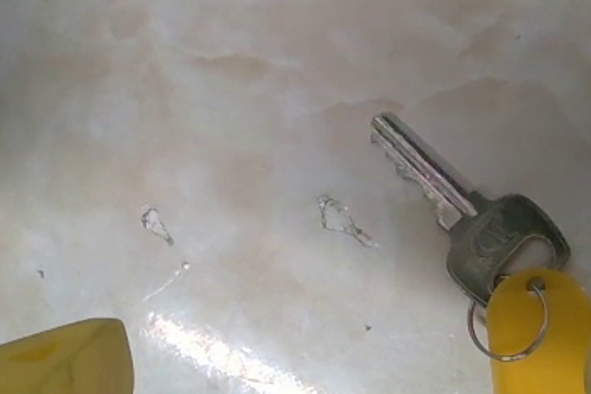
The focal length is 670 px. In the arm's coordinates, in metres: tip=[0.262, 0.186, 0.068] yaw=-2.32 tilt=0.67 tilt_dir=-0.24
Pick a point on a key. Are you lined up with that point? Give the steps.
Key: pixel (465, 204)
Where the gripper would land if it went straight down: (451, 290)
Gap right in the image: about 0.003 m
Gap up in the image: about 0.018 m
Image right, in the arm's axes = (cos(yaw), sin(yaw)) = (cos(-2.32), sin(-2.32)) = (-0.681, -0.732)
Image up, in the arm's axes = (-sin(yaw), cos(yaw)) = (0.732, -0.681)
Move = gap right * image right + gap up * image up = 0.003 * (-0.681, -0.732) + 0.018 * (0.732, -0.681) = (0.011, -0.014) m
Goal = tip + move = (0.262, 0.186) + (0.011, -0.014) = (0.273, 0.172) m
Distance to move = sqrt(0.011^2 + (-0.014)^2) = 0.018 m
Lined up (within 0.02 m)? 0.018 < 0.02, so yes
